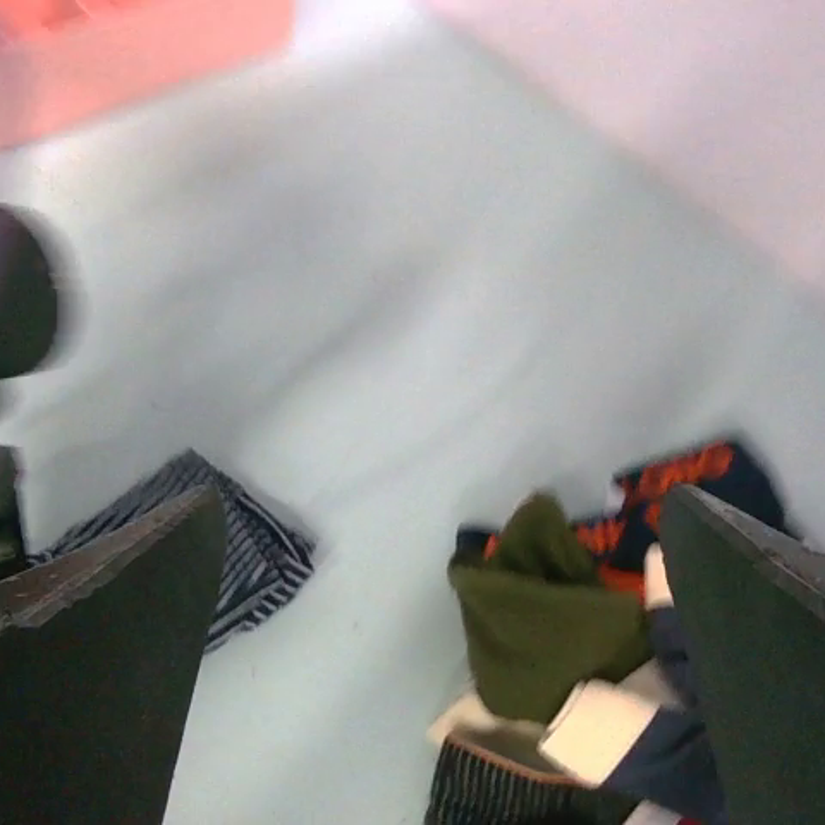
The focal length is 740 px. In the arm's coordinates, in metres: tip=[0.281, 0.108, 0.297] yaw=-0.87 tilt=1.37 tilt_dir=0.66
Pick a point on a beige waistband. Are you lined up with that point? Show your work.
Beige waistband: at (595, 731)
Where the gripper would land if it went straight down: (340, 691)
Offset right in the image ≈ 0.124 m
Offset up in the image ≈ -0.024 m
Image right, in the arm's axes = (cos(yaw), sin(yaw)) = (cos(-0.87), sin(-0.87)) = (0.645, -0.764)
Image up, in the arm's axes = (-sin(yaw), cos(yaw)) = (0.764, 0.645)
Move = offset right × image right + offset up × image up = 0.124 × (0.645, -0.764) + (-0.024) × (0.764, 0.645) = (0.062, -0.110) m
Goal = tip + move = (0.281, 0.108) + (0.062, -0.110) = (0.343, -0.002) m
Length of the move = √(0.062² + (-0.110)²) = 0.126 m
Lined up (within 0.02 m)? 0.126 ≥ 0.02, so no
